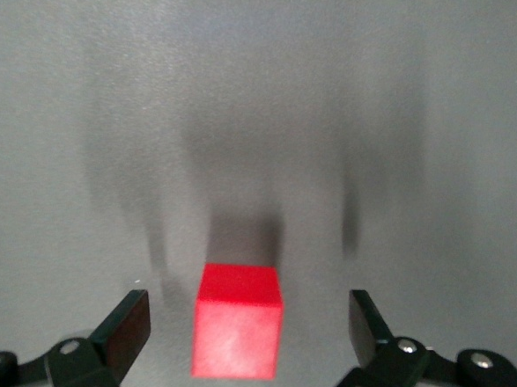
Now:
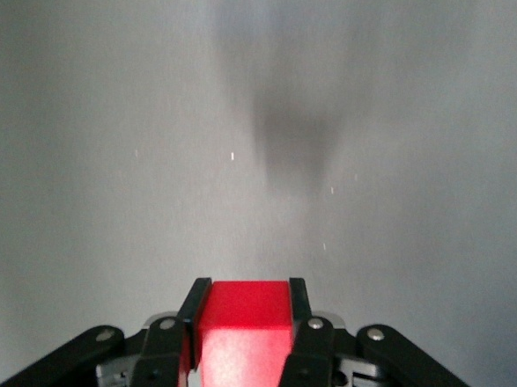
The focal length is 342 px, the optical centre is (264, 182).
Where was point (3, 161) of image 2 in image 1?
out of view
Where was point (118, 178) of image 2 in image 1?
out of view
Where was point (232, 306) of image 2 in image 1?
moved
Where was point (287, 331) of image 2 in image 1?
moved
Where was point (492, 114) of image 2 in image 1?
out of view
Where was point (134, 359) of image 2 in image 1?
on the gripper
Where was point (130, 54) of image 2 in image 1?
out of view
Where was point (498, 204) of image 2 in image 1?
out of view
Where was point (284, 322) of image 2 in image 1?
moved
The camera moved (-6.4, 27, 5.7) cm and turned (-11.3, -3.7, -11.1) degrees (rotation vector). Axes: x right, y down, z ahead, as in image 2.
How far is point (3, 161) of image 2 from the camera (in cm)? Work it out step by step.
Same point in image 1: out of view, so can't triangulate
Depth by eye ≈ 23.4 cm
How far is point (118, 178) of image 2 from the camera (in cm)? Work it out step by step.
Same point in image 1: out of view, so can't triangulate
Depth by eye ≈ 23.4 cm
